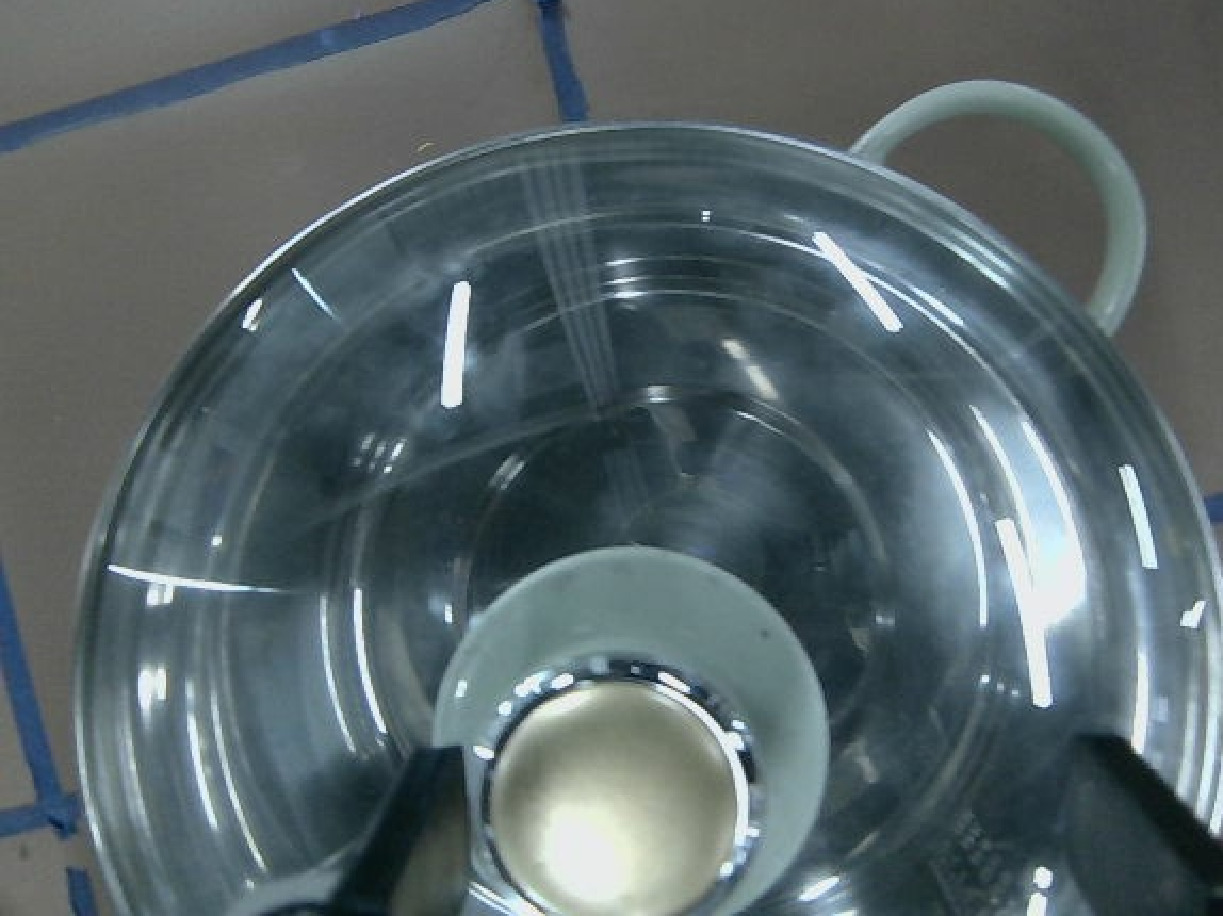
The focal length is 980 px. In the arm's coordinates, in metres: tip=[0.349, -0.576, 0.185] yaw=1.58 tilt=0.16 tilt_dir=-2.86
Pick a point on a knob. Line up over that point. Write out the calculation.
Knob: pixel (618, 791)
Where the gripper would land: (761, 768)
Gap right in the image ≈ -0.022 m
Gap up in the image ≈ 0.000 m
Image right, in the arm's axes = (cos(yaw), sin(yaw)) = (cos(1.58), sin(1.58)) = (-0.009, 1.000)
Image up, in the arm's axes = (-sin(yaw), cos(yaw)) = (-1.000, -0.009)
Move = gap right × image right + gap up × image up = -0.022 × (-0.009, 1.000) + 0.000 × (-1.000, -0.009) = (0.000, -0.022) m
Target = tip + move = (0.349, -0.576) + (0.000, -0.022) = (0.349, -0.598) m
Length of the move = √(0.000² + (-0.022)²) = 0.022 m
Lined up already (within 0.02 m)? 0.022 ≥ 0.02, so no
